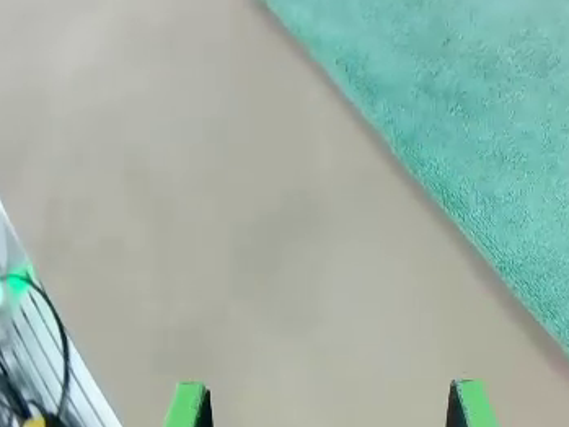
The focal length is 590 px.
> Okay, pixel x=274, y=160 versus pixel x=67, y=136: which one's closer to the camera?
A. pixel x=67, y=136 B. pixel x=274, y=160
B
> Camera distance of pixel x=256, y=391?
A. 38.7 cm B. 68.0 cm
A
> pixel x=405, y=325 further than 20 cm from cam
A. No B. Yes
B
> Let me know the depth of pixel x=85, y=215.
A. 16.3 cm B. 28.0 cm C. 83.3 cm D. 48.3 cm
D
